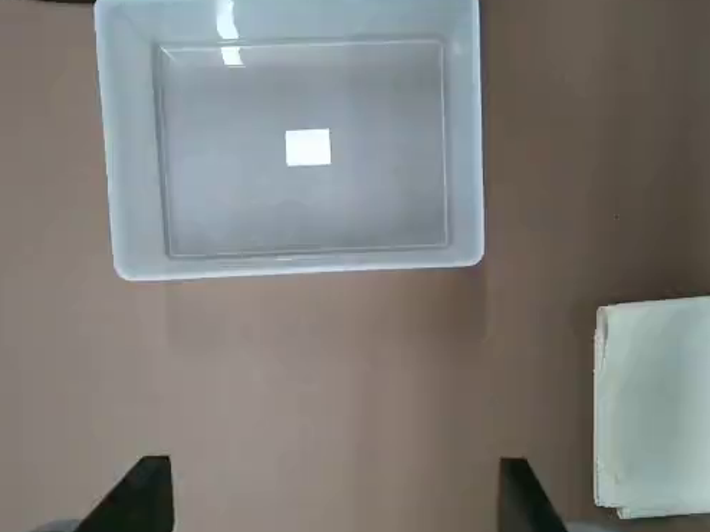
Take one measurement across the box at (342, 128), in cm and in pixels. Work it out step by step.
True size ≈ 32.9 cm
Endpoints: (103, 137), (482, 124)
Apparent size = √((482 - 103)² + (137 - 124)²) = 379 px
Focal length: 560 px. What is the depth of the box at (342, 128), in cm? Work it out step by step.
Depth = focal length × true size / apparent size = 560 × 32.9 / 379 = 48.6 cm
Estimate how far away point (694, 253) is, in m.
0.592
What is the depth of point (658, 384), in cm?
58.9
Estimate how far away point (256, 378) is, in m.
0.594
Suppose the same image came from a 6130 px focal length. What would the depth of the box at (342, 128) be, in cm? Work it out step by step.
Depth = focal length × true size / apparent size = 6130 × 32.9 / 379 = 532.1 cm
